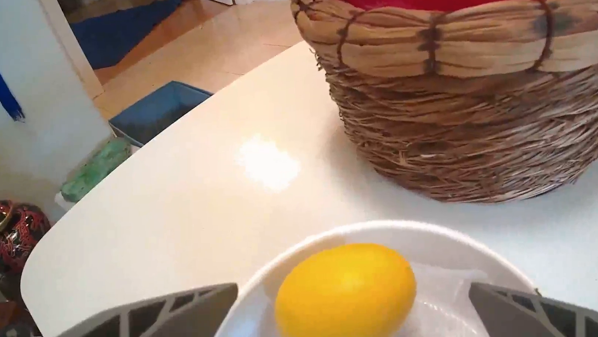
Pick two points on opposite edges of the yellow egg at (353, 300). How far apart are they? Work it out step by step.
Actual span ≈ 5.1 cm
Endpoints: (276, 321), (415, 284)
Apparent span = sqrt((415 - 276)^2 + (321 - 284)^2) = 144 px
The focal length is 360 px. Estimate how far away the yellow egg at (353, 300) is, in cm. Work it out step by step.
Depth = focal length * actual span / apparent span = 360 * 5.1 / 144 = 12.7 cm
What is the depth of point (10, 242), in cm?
78.3
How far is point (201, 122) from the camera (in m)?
0.338
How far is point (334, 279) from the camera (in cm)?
12.2
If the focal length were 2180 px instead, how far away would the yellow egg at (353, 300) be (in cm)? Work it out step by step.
Depth = focal length * actual span / apparent span = 2180 * 5.1 / 144 = 77.2 cm
